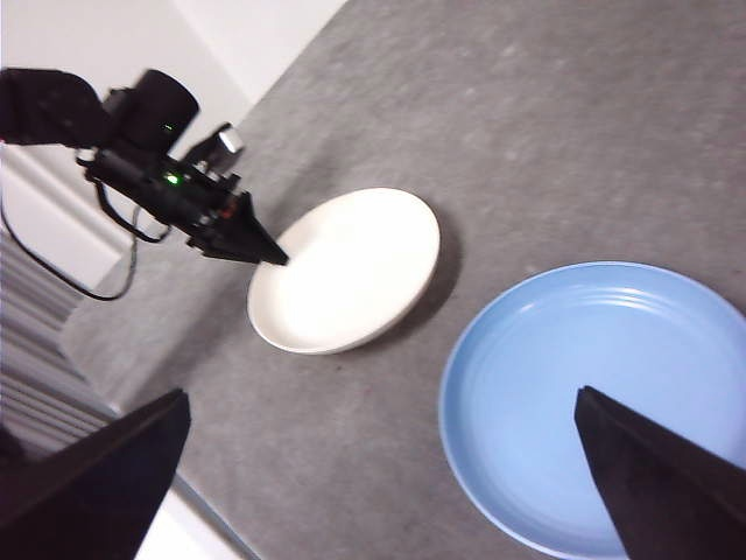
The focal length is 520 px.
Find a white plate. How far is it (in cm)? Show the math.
Pixel: (364, 250)
Opposite edges: (261, 335), (429, 209)
Size in the image = sqrt((429 - 261)^2 + (335 - 209)^2) = 210 px
Physical size ≈ 19.3 cm
Distance from the camera = focal length * physical size / size in the image = 520 * 19.3 / 210 = 47.8 cm
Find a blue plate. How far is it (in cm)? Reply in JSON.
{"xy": [641, 333], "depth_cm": 35.5}
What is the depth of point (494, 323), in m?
0.395
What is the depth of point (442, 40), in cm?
69.3
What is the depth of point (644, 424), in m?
0.101
